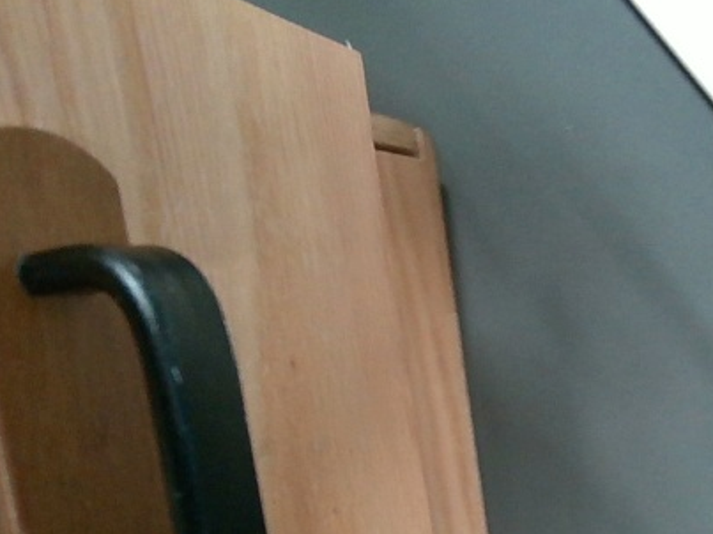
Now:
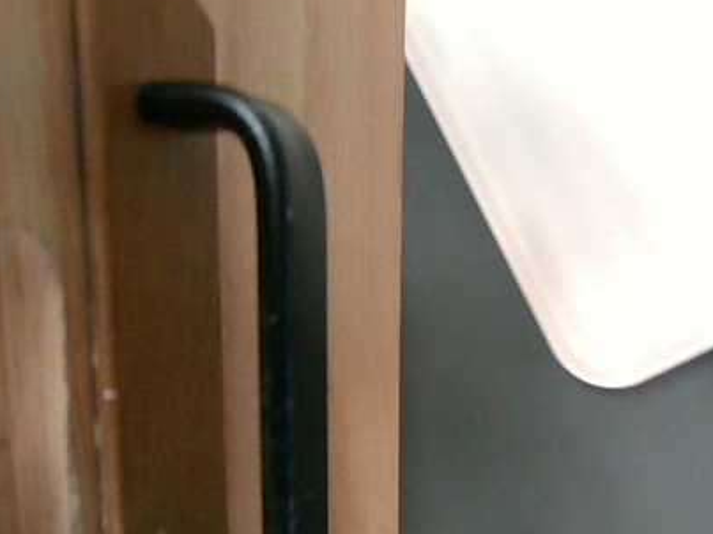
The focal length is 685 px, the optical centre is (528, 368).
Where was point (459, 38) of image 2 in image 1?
out of view
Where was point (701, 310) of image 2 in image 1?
out of view
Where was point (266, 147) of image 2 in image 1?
moved
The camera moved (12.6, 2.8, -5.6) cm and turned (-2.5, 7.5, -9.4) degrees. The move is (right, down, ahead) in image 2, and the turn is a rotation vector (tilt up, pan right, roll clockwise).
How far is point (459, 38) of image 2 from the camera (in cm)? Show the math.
Match in image 1: out of view, so can't triangulate
Depth: about 37.9 cm
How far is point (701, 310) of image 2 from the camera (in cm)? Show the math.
Match in image 1: out of view, so can't triangulate
Depth: about 36.1 cm
